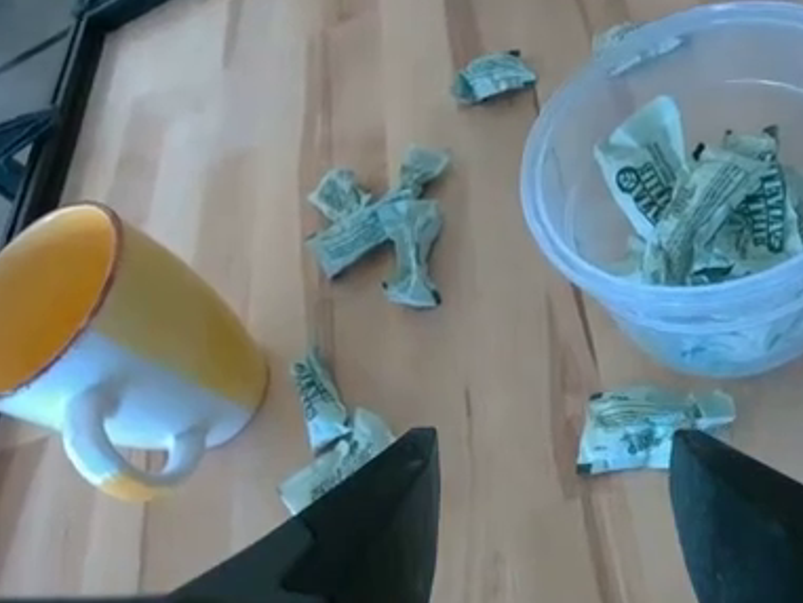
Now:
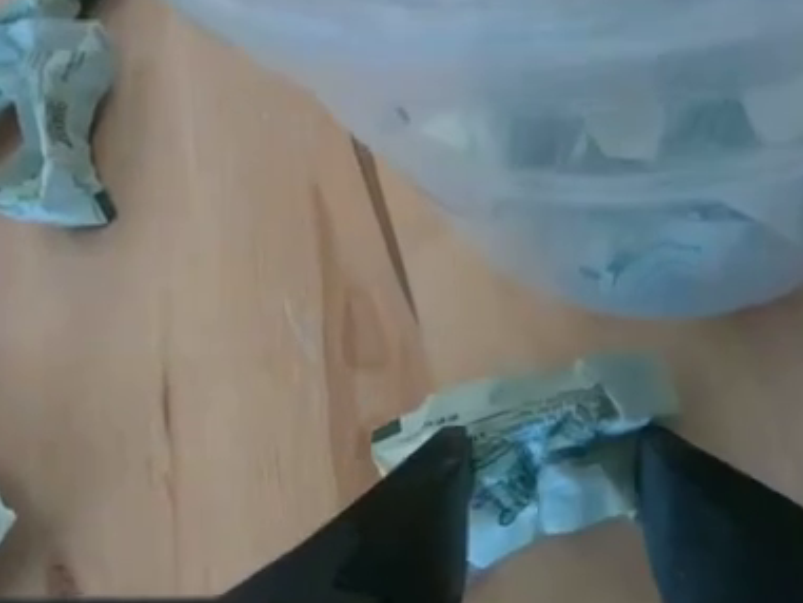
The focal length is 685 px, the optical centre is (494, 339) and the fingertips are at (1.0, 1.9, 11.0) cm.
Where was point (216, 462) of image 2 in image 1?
[492, 431]
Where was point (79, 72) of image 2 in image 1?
[427, 228]
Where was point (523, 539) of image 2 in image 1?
[636, 463]
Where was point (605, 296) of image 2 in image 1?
[686, 363]
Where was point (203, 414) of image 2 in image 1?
[486, 407]
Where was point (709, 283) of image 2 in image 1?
[735, 370]
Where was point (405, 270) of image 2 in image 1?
[593, 342]
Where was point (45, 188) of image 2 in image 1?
[412, 287]
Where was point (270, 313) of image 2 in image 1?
[522, 360]
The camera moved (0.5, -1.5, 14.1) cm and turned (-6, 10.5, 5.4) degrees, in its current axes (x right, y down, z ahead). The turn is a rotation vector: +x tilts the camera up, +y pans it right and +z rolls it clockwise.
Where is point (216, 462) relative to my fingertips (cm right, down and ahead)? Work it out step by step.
In image 1: (492, 431)
Lens distortion: small
With the camera's turn undone = (492, 431) rotated by (6, -10.5, -5.4) degrees = (371, 365)
Parallax in x = 371 - 216 = 155 px
Pixels from centre = 371 - 494 = -123 px
Depth = (focal length * move right - pixels from centre * move ahead) / parallax = (685 * 0.5 - (-123) * 14.1) / 155 = (342.5 - (-1734.3)) / 155 = 2076.8 / 155 = 13.4 cm
Right of the camera = (x - centre x) * depth / focal length = (216 - 494) * 13.4 / 685 = -5.4 cm
Down from the camera = (y - centre y) * depth / focal length = (462 - 339) * 13.4 / 685 = 2.4 cm
Offset = (right, down, depth) - fingertips = (-5.4, 2.4, 13.4) - (1.0, 1.9, 11.0) = (-6.4, 0.5, 2.4) cm
Between the fingers? no
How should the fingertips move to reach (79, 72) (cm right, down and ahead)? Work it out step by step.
In image 1: (427, 228)
Lens distortion: small
With the camera's turn undone = (427, 228) rotated by (6, -10.5, -5.4) degrees = (279, 160)
Parallax in x = 279 - 79 = 200 px
Pixels from centre = 279 - 494 = -215 px
Depth = (focal length * move right - pixels from centre * move ahead) / parallax = (685 * 0.5 - (-215) * 14.1) / 200 = (342.5 - (-3031.5)) / 200 = 3374 / 200 = 16.9 cm
Right of the camera ~ -10.4 cm
Down from the camera ~ -6.7 cm
Offset = (right, down, depth) - fingertips = (-10.4, -6.7, 16.9) - (1.0, 1.9, 11.0) = (-11.4, -8.6, 5.9) cm
Between the fingers? no
